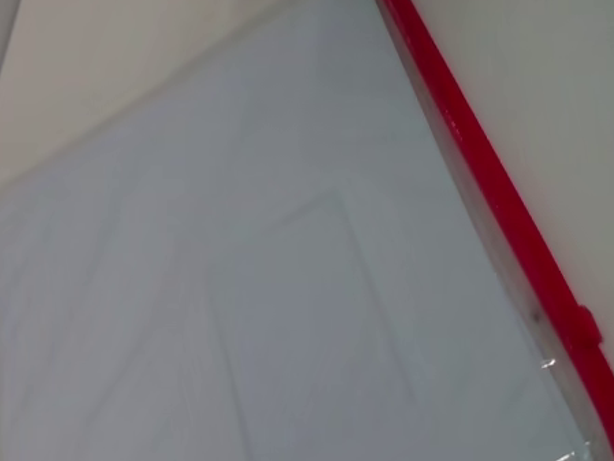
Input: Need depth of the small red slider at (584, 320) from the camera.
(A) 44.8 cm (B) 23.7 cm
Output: B
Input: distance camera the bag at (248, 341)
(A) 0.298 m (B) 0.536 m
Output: A
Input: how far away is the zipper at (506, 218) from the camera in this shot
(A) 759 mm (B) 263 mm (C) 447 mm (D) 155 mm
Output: B
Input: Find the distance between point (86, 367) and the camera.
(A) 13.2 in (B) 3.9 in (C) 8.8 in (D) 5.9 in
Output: A
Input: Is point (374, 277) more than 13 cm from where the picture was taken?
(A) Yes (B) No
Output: A
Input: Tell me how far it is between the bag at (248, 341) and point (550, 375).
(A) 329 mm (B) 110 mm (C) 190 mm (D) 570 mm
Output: B
